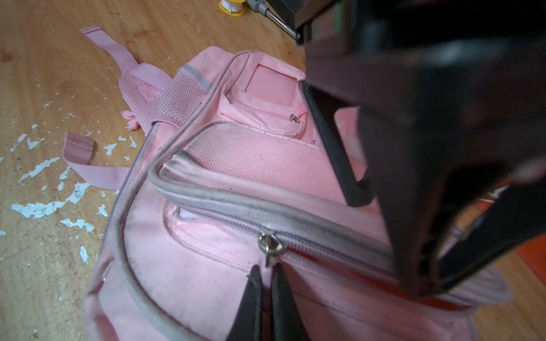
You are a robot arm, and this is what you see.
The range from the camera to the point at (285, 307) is 2.6 in.
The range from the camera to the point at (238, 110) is 9.2 in.
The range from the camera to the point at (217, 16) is 16.3 in.
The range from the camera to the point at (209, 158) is 5.9 in.
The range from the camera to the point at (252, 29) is 16.8 in.
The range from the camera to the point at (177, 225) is 4.6 in.
